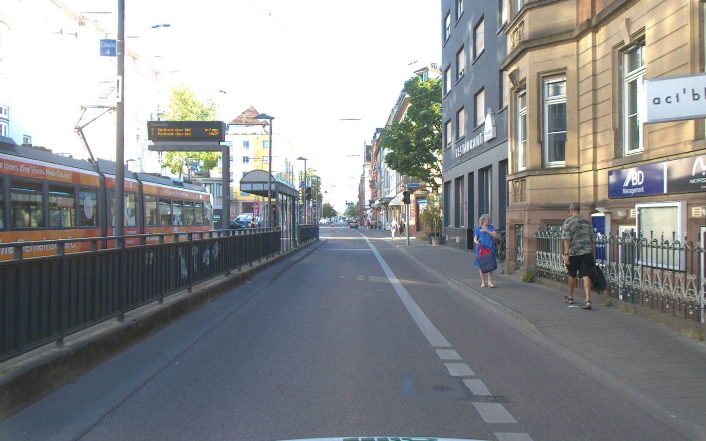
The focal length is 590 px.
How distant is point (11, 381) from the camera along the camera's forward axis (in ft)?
15.2

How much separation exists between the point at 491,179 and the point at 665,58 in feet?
43.4

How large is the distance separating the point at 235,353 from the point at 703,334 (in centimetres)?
593

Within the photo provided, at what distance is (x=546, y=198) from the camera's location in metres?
14.3

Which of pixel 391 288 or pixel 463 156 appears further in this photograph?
pixel 463 156

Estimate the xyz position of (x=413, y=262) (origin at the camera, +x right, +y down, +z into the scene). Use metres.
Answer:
(1.96, 1.58, 21.36)

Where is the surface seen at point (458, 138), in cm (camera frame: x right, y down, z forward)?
(476, -357, 2826)

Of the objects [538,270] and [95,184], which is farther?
[95,184]

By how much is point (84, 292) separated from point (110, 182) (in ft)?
50.2

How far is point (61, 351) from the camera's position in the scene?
17.2ft

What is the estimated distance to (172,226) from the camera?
25912 mm

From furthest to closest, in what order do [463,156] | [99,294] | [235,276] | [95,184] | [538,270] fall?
[463,156], [95,184], [538,270], [235,276], [99,294]

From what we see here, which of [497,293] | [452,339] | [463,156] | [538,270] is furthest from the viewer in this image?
[463,156]

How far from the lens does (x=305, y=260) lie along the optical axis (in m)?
22.4

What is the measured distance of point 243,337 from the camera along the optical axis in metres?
8.01

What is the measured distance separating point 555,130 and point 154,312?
10333 millimetres

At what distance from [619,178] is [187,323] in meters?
8.80

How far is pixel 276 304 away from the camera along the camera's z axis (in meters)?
11.2

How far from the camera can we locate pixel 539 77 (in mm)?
14393

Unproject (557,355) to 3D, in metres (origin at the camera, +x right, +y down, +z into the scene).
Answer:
(2.39, 1.59, 7.15)

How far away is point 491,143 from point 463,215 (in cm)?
757

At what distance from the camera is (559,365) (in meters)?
6.61

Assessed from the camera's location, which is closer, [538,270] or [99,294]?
[99,294]
